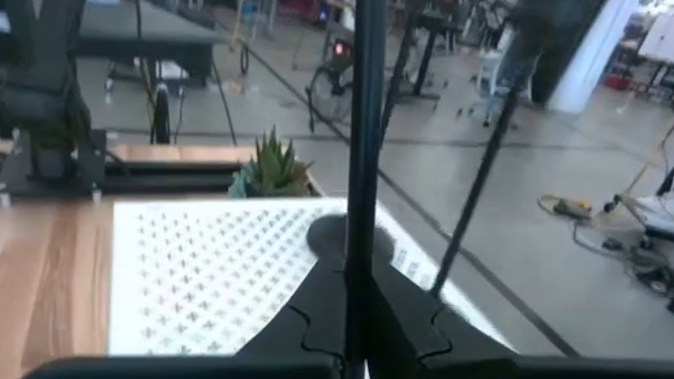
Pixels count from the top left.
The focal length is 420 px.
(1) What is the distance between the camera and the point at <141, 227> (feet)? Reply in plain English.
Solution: It's about 1.0 feet away.
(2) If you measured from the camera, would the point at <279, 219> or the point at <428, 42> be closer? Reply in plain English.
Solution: Looks like the point at <279, 219>.
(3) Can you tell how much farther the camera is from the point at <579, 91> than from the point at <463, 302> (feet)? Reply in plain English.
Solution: I'd say 16.8 feet.
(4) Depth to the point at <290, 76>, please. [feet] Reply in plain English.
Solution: It's roughly 14.9 feet from the lens.
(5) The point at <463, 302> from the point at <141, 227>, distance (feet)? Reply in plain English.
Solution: 0.8 feet or so.
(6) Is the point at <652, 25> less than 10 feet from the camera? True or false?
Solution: false
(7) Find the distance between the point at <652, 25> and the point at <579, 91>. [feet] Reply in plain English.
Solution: I'd say 3.2 feet.
